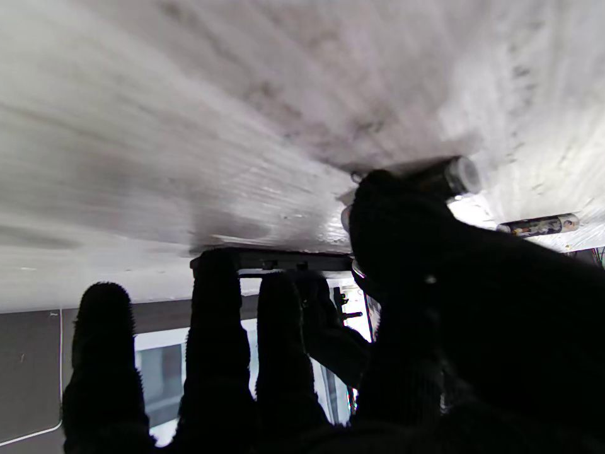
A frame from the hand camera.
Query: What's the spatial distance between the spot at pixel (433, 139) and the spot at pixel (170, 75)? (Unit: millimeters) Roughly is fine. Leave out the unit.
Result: 54
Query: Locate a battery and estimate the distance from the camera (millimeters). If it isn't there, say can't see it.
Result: (450, 176), 87 millimeters
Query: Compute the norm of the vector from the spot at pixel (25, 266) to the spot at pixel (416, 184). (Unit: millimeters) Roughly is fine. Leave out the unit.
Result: 155
